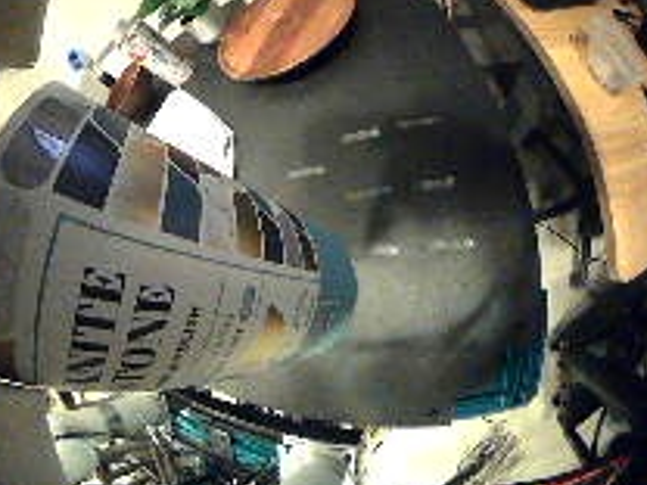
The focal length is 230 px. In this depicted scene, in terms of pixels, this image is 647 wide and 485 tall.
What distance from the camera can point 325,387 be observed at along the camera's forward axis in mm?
268

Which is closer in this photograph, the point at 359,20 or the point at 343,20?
the point at 343,20

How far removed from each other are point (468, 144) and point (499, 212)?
0.269 feet

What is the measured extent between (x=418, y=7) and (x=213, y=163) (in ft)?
1.367

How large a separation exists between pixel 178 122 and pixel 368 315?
46.8 centimetres

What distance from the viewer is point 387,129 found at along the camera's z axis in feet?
0.846

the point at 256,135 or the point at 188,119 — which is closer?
the point at 256,135

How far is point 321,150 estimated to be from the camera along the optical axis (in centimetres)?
28.4

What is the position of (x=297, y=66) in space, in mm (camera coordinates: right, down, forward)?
(-30, -234, 257)

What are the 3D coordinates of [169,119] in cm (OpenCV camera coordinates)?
(-31.9, -24.8, 37.5)

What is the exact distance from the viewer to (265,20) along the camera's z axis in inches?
11.31

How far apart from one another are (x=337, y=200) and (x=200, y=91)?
1.253 ft

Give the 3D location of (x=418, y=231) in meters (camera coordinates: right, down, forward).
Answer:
(0.101, -0.009, 0.245)

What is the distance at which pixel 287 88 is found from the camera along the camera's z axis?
0.305 meters

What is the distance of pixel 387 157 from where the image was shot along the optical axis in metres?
0.257

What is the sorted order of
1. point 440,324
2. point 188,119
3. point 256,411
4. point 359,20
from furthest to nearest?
point 256,411, point 188,119, point 359,20, point 440,324

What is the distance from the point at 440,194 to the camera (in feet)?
0.783

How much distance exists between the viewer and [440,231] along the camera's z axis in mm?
238

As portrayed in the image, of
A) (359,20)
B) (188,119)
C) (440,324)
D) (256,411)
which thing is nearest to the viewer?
(440,324)

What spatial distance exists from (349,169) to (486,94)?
0.200 meters

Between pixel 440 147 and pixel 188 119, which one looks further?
pixel 188 119

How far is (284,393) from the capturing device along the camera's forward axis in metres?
0.285

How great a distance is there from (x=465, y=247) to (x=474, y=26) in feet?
3.000
